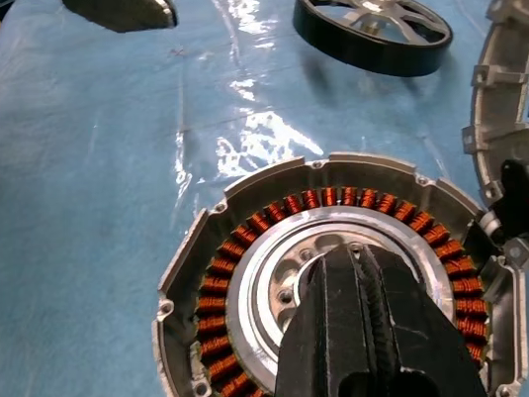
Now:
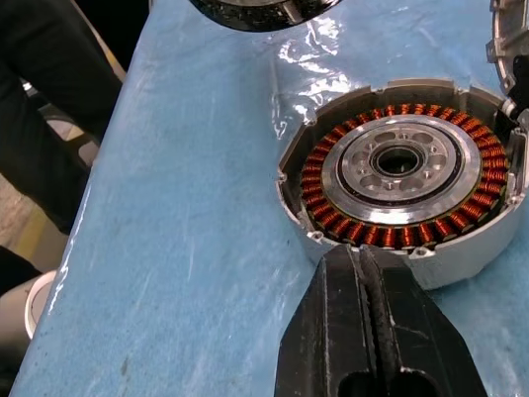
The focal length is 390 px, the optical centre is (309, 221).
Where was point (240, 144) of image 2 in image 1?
[125, 199]
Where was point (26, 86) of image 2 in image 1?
out of view
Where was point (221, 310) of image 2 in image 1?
out of view
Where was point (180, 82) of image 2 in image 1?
[54, 90]
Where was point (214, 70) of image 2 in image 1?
[102, 79]
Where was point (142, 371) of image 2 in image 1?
out of view
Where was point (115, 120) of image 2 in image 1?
out of view
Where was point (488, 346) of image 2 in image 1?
out of view
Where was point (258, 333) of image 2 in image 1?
out of view
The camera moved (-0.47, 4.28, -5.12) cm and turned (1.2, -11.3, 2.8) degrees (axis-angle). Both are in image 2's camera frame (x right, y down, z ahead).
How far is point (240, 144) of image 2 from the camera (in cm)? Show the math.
Same point in image 1: (125, 199)
Lens distortion: small
Without the rotation = (125, 199) rotated by (-1.2, 11.3, -2.8) degrees = (212, 215)
Disparity in y = 215 - 144 = 71 px
Pixels from centre = 215 - 221 = -6 px
Depth = (focal length × move down - pixels from centre × move ahead) / disparity = (390 × 4.28 - (-6) × (-5.12)) / 71 = (1669.2 - 30.72) / 71 = 1638.48 / 71 = 23.1 cm
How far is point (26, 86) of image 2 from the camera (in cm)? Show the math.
Same point in image 1: out of view, so can't triangulate
Depth ≈ 87.9 cm
